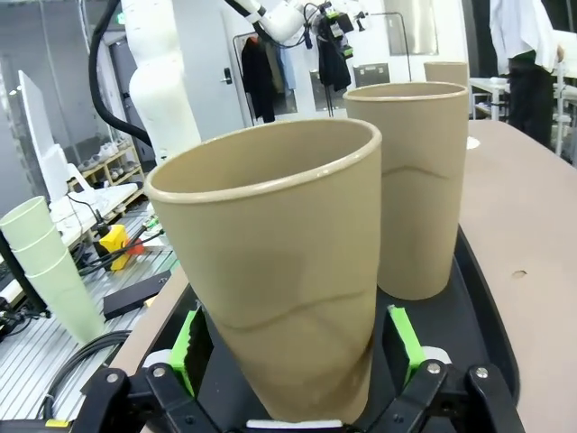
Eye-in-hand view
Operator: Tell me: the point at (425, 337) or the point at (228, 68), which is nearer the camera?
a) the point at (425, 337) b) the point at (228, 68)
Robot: a)
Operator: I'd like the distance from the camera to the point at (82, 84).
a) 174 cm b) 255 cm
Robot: b)
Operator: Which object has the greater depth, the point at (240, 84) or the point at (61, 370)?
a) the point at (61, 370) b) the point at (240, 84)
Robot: b)
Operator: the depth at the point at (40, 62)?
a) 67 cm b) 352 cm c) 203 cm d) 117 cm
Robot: c)
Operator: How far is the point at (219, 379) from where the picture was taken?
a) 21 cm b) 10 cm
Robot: a)
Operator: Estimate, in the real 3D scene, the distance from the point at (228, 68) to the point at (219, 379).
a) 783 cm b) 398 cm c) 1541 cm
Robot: b)
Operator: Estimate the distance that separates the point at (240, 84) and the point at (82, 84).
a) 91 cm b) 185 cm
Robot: b)
